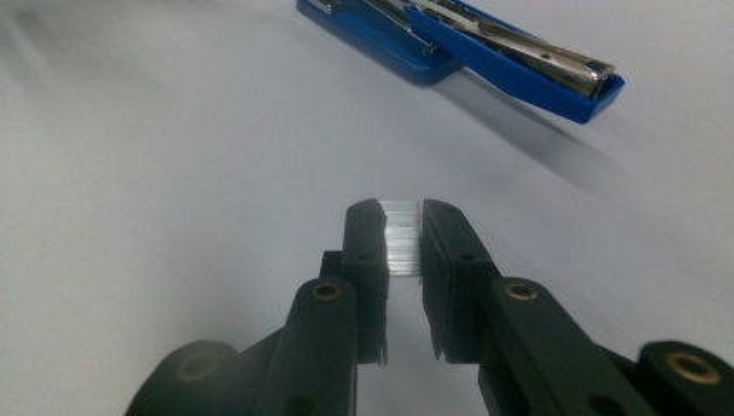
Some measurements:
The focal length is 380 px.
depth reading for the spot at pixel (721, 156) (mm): 172
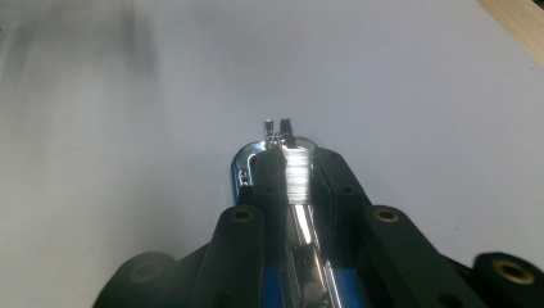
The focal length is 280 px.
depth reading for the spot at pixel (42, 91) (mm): 211
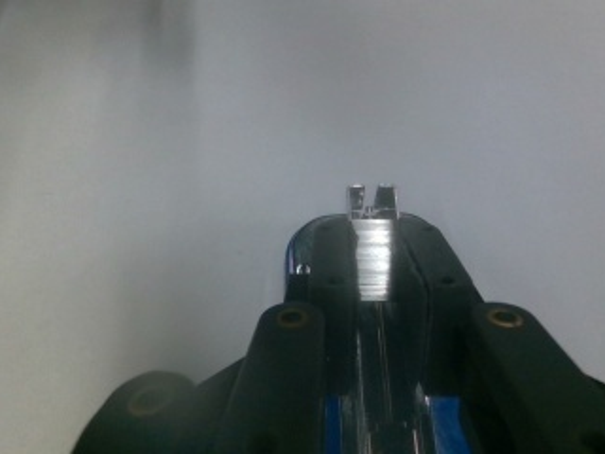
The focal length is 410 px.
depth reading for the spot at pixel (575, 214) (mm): 156
